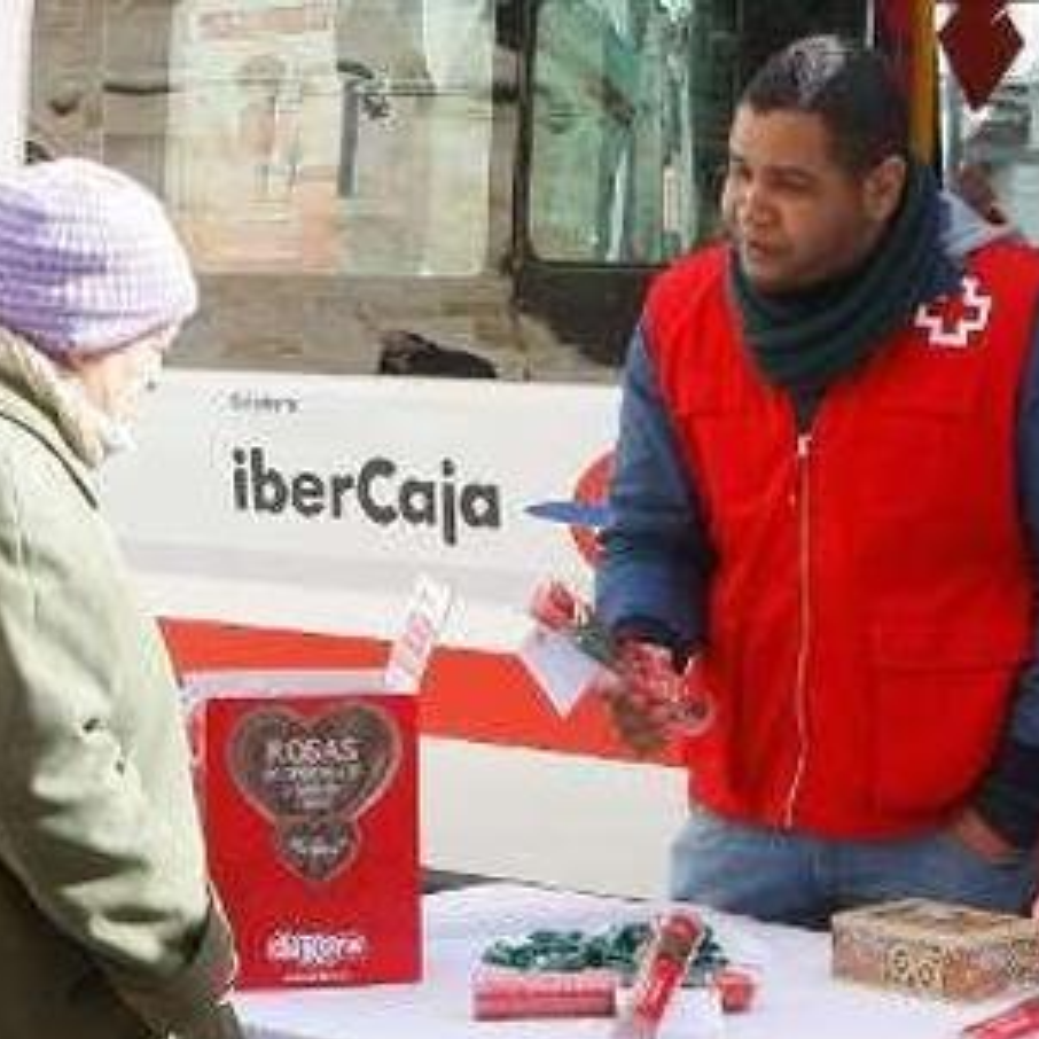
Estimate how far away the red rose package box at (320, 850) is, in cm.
361.1
